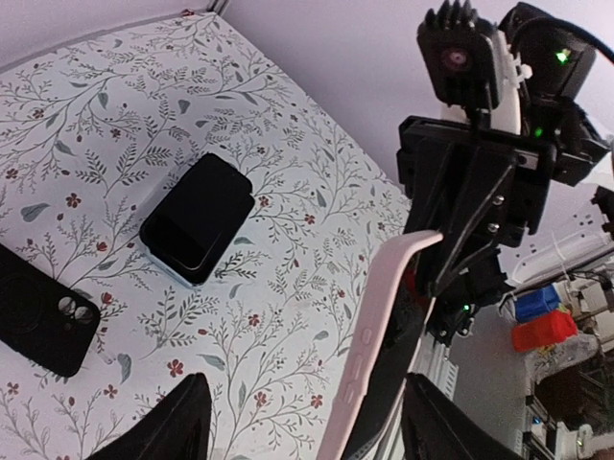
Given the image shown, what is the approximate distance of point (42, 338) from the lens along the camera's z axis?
0.204 m

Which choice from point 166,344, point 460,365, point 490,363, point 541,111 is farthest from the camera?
point 490,363

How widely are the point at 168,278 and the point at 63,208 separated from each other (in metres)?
0.135

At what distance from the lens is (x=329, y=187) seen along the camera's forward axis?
1.760 ft

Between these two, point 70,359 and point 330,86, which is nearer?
point 70,359

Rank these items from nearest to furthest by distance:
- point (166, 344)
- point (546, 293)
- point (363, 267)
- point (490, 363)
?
point (166, 344) → point (363, 267) → point (490, 363) → point (546, 293)

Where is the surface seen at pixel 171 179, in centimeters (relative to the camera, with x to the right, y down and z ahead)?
(-15.9, -5.5, 36.7)

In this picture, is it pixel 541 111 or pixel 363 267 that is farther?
pixel 363 267

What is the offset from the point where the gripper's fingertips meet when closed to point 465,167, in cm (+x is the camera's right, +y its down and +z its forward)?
(9.0, -8.5, 7.2)

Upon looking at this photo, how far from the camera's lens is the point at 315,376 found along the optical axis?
36.2 cm

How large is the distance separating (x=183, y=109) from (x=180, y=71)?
8.8 centimetres

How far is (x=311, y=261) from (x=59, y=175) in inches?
13.06

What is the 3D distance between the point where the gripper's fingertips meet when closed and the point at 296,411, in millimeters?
280

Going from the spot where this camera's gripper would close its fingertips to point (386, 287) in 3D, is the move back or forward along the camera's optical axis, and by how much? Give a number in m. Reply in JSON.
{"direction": "forward", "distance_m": 0.017}

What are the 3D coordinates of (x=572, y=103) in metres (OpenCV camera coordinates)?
(0.211, -0.096, 0.186)

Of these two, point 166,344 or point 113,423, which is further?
point 166,344

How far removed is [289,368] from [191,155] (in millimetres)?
289

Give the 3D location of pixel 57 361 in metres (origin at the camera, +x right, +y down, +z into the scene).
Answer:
(-0.208, 0.114, 0.204)

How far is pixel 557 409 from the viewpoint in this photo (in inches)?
26.98

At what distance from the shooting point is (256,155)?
46.9 centimetres

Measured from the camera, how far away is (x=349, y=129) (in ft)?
2.235

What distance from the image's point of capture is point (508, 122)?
6.71 inches

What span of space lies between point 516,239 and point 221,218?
290mm

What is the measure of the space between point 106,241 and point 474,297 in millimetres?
569

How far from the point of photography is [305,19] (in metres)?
0.581

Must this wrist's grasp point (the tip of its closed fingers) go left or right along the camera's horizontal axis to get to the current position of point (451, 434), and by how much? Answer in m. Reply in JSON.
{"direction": "right", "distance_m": 0.032}

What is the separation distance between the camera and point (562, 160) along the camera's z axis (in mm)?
207
